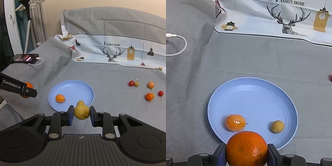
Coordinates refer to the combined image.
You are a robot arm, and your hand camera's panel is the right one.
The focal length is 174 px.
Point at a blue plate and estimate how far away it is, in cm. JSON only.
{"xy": [250, 94], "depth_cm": 42.0}
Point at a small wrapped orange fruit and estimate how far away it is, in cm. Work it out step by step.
Pixel: (235, 122)
Edge pixels: (224, 123), (246, 123)
Size in pixels = 246 - 224 = 22 px
Actual size ≈ 4.3 cm
Depth = focal length * actual size / size in pixels = 174 * 4.3 / 22 = 34.0 cm
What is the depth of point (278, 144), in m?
0.348
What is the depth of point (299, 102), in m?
0.444
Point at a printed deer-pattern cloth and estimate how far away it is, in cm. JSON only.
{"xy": [299, 10], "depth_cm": 62.7}
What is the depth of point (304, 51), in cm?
57.8
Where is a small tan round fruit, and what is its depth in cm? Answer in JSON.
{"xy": [277, 126], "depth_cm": 36.4}
